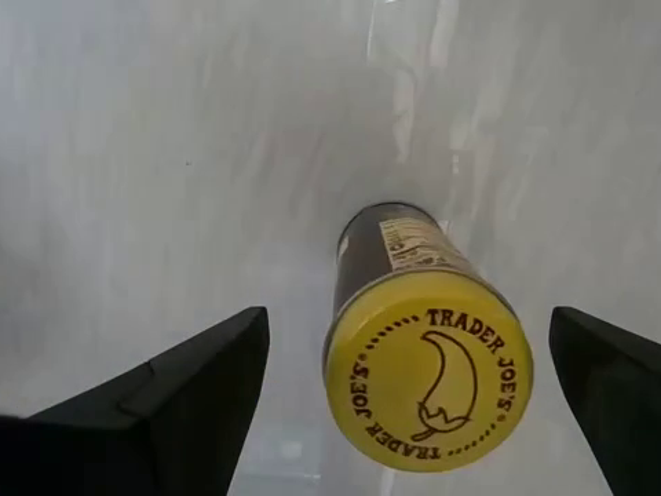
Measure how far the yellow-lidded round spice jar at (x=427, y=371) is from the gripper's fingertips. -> 1.2 cm
